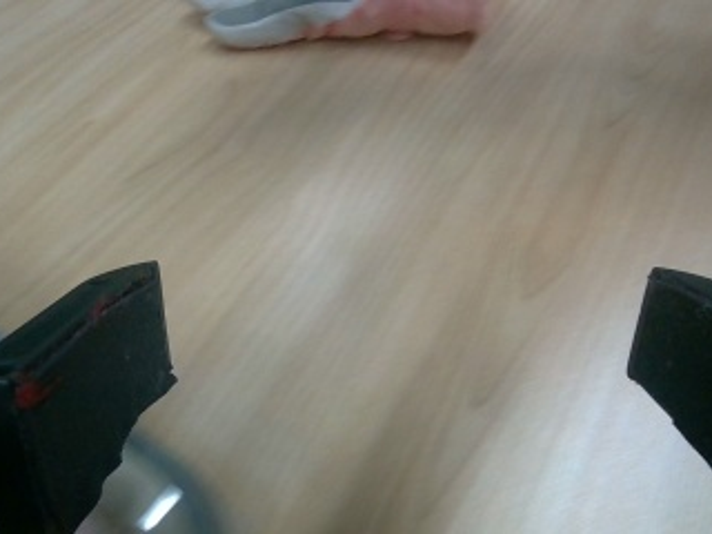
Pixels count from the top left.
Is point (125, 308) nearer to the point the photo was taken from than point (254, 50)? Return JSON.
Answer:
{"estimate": true}
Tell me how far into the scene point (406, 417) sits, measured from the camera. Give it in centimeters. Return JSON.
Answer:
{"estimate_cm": 20.4}
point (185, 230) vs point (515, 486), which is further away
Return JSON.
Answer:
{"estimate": "point (185, 230)"}
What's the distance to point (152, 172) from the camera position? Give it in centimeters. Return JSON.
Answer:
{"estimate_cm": 28.2}
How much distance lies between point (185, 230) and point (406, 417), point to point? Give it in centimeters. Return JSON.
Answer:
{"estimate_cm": 15.1}
